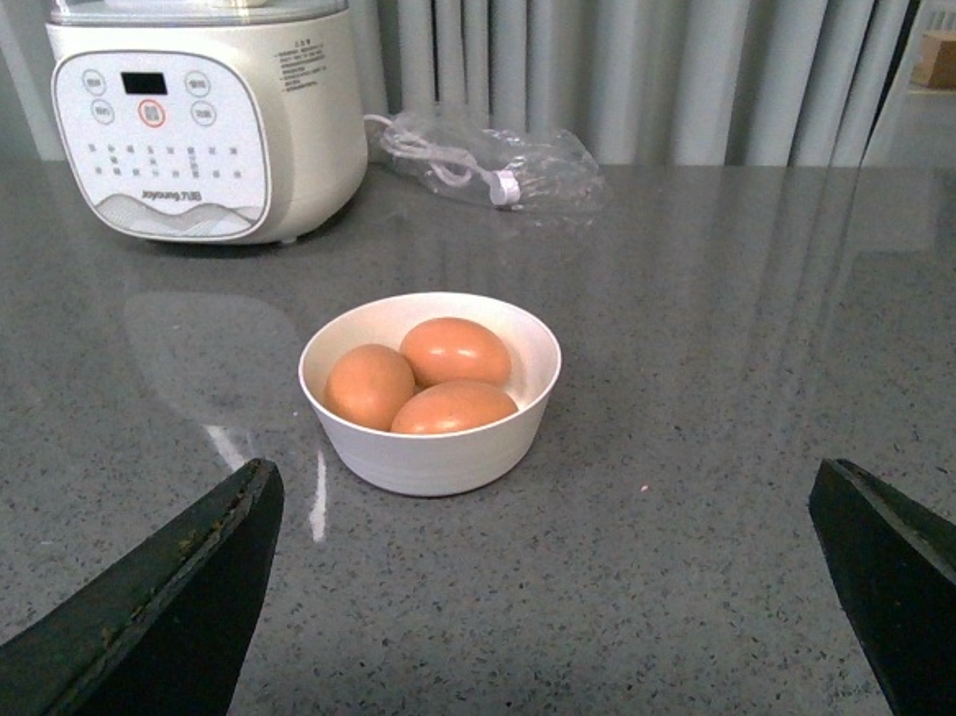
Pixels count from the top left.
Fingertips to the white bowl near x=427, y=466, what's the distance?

0.169 meters

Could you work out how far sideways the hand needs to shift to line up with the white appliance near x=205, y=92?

left 0.192 meters

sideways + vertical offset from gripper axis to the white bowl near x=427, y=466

left 0.030 meters and down 0.110 meters

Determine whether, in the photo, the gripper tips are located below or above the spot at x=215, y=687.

above

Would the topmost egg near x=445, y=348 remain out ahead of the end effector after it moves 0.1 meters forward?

yes

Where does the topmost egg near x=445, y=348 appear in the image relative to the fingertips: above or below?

above

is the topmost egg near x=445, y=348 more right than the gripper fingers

no

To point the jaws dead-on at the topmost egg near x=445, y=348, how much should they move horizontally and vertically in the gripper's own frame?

left 0.026 meters and down 0.097 meters

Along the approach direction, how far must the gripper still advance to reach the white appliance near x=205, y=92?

0.374 meters

